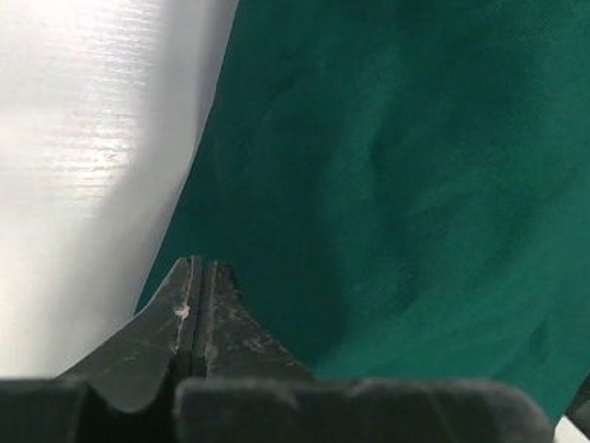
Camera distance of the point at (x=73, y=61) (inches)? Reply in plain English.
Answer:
The point at (x=73, y=61) sits 7 in from the camera.
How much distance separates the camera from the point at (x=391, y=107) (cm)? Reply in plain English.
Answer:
The range from the camera to the point at (x=391, y=107) is 17 cm.
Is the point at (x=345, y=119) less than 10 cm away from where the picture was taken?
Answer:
nope
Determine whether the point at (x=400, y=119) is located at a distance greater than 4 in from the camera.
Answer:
yep
